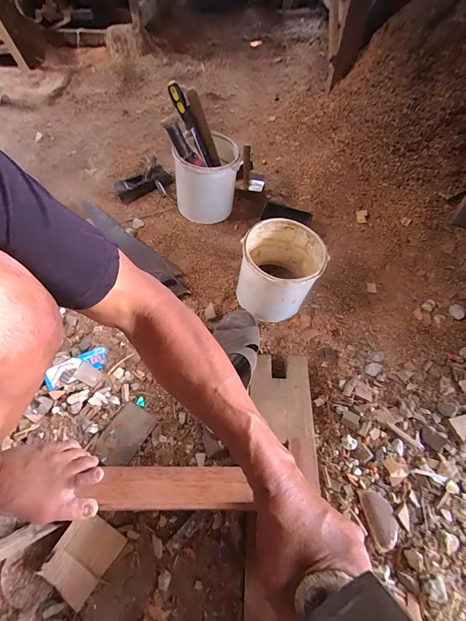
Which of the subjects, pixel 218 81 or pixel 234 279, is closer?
pixel 234 279

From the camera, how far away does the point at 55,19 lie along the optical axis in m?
1.67

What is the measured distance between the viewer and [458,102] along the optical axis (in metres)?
0.91

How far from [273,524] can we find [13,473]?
37.1 cm

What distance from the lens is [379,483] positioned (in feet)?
1.87

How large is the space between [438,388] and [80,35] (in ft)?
7.60

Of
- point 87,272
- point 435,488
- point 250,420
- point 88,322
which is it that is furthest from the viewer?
point 88,322

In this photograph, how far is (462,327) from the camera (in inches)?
30.13

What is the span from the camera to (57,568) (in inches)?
19.36

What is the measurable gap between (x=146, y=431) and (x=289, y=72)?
5.977 ft

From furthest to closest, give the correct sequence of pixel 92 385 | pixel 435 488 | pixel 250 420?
pixel 92 385 > pixel 435 488 > pixel 250 420

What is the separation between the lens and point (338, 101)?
1.09 m

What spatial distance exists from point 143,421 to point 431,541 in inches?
22.24

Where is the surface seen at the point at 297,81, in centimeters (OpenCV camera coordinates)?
(32.5, -115.2, 151.2)

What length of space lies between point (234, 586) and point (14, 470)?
1.258ft

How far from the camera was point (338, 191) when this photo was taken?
0.97m

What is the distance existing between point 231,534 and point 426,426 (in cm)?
45.1

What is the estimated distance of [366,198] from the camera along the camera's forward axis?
956mm

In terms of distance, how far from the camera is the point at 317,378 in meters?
0.70

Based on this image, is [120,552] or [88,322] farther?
[88,322]

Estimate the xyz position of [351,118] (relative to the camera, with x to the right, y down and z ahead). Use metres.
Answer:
(0.413, -0.671, 1.051)

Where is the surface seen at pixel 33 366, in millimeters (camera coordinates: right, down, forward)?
(-140, 39, 211)

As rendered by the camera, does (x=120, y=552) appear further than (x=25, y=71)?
No
